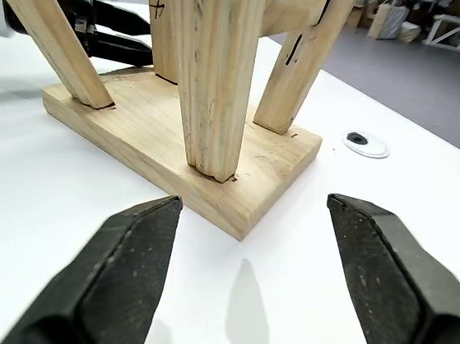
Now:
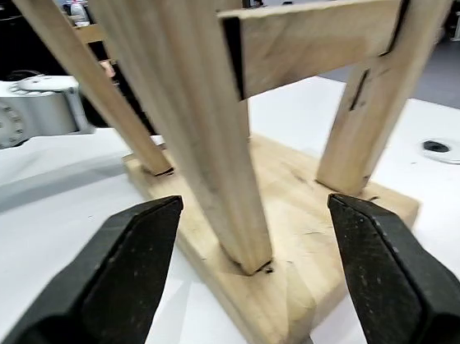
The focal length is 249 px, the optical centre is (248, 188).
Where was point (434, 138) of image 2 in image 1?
[360, 131]
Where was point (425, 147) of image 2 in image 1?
[349, 137]
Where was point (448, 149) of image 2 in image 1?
[366, 142]
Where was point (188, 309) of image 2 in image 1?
hidden
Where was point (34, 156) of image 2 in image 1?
out of view
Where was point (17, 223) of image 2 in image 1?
out of view
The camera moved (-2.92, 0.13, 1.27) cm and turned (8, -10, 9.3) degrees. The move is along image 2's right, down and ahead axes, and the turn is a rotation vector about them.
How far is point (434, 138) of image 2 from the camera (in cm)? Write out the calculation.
In image 1: (360, 131)
Lens distortion: small
With the camera's turn undone = (360, 131) rotated by (-8, 10, -9.3) degrees = (404, 141)
Disparity in x = 404 - 434 = -30 px
Pixels from centre = 404 - 248 = 156 px
Depth = (focal length * move right - pixels from centre * move ahead) / disparity = (249 * (-2.92) - 156 * 1.27) / (-30) = (-727.08 - 198.12) / (-30) = -925.2 / (-30) = 30.8 cm
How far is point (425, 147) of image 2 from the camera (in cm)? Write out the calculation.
In image 1: (349, 137)
Lens distortion: small
With the camera's turn undone = (349, 137) rotated by (-8, 10, -9.3) degrees = (393, 149)
Disparity in x = 393 - 425 = -32 px
Pixels from centre = 393 - 248 = 145 px
Depth = (focal length * move right - pixels from centre * move ahead) / disparity = (249 * (-2.92) - 145 * 1.27) / (-32) = (-727.08 - 184.15) / (-32) = -911.23 / (-32) = 28.5 cm
